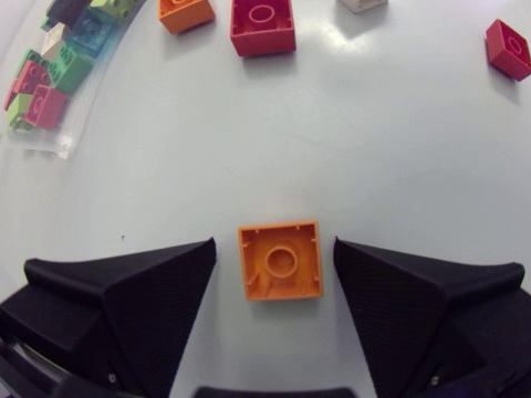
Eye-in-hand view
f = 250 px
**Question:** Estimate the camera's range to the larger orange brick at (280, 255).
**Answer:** approx. 10.2 cm

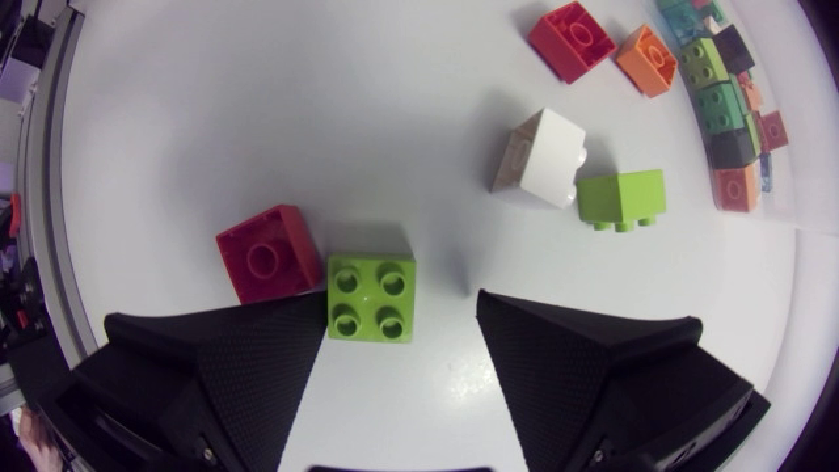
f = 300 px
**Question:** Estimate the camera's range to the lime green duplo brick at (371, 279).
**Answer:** approx. 10.2 cm

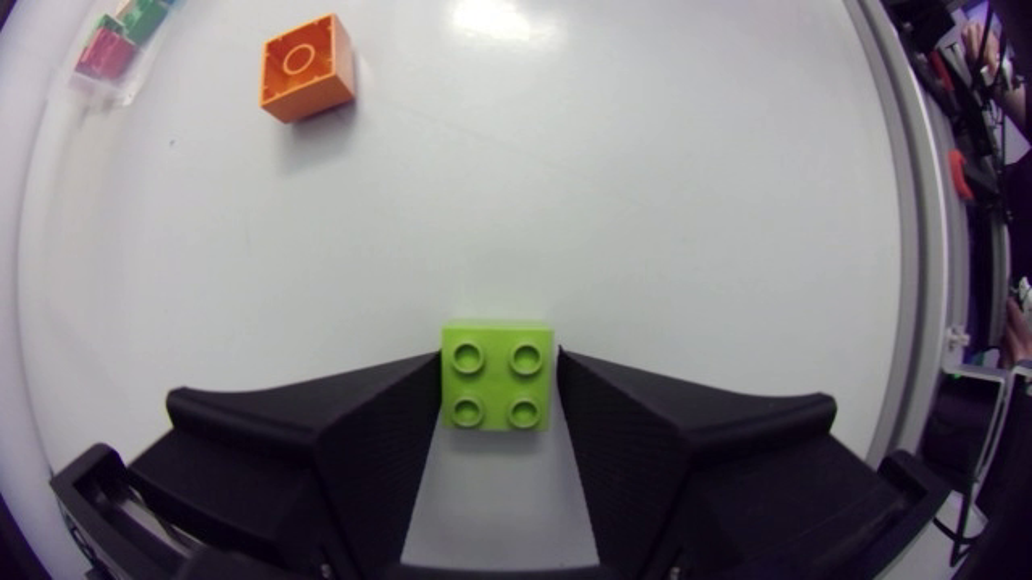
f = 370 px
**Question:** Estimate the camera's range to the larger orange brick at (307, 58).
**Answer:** approx. 10.6 cm

